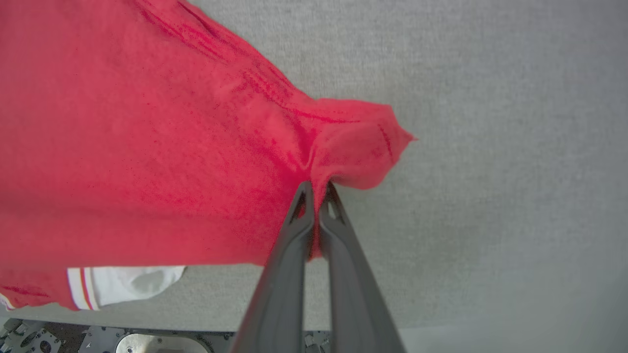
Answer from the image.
distance from the spot at pixel (150, 252) to the spot at pixel (487, 105)? Report lengths in m.
I'd say 0.26 metres.
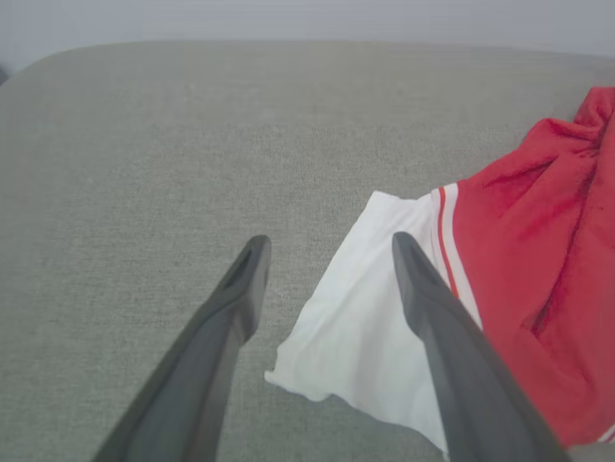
distance from the spot at pixel (372, 356) to the spot at pixel (11, 310)? Report lengths in m.
I'd say 0.22 metres.
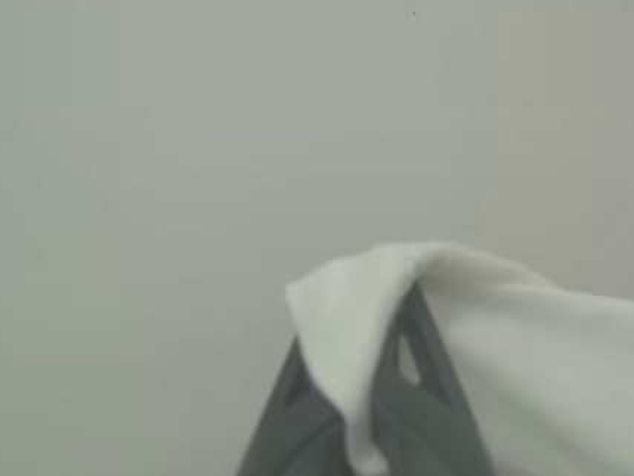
distance from the spot at pixel (324, 147) to the spot at pixel (467, 198)? Report lengths in m.
I'd say 0.10 metres.
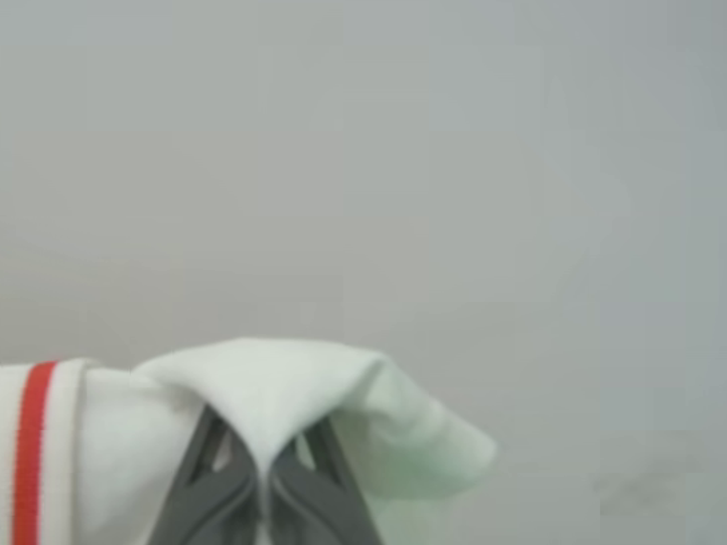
distance from the spot at pixel (233, 182) to the spot at pixel (467, 525)? Report lengths in m.
I'd say 0.35 metres.
